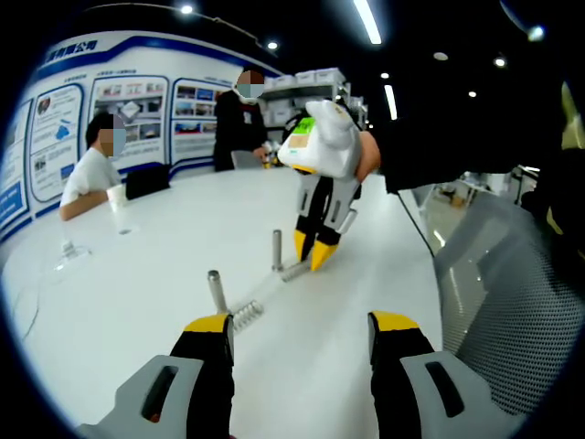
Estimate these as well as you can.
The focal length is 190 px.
The estimated depth of pixel (186, 115) from the camera is 175.5 centimeters.
The camera is separated from pixel (206, 79) by 175.2 centimeters.
The image puts pixel (277, 187) at a depth of 77.6 centimeters.
